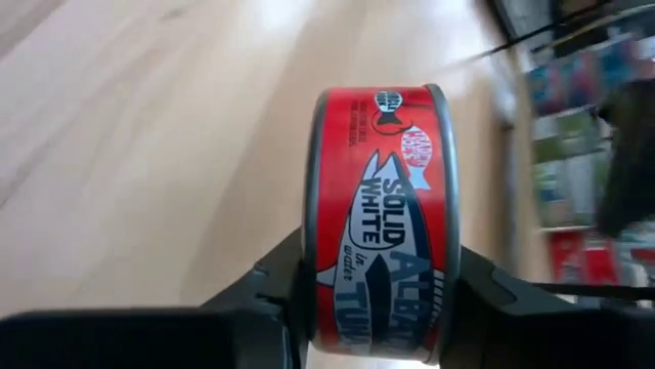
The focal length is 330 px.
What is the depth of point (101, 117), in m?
0.134
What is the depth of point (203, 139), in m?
0.163
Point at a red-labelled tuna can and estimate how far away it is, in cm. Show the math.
Pixel: (381, 216)
Opposite edges: (303, 223), (457, 223)
Span in pixels = 457 − 303 = 154 px
Physical span ≈ 3.3 cm
Distance = focal length × physical span / span in pixels = 330 × 3.3 / 154 = 7.1 cm
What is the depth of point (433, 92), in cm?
8.3
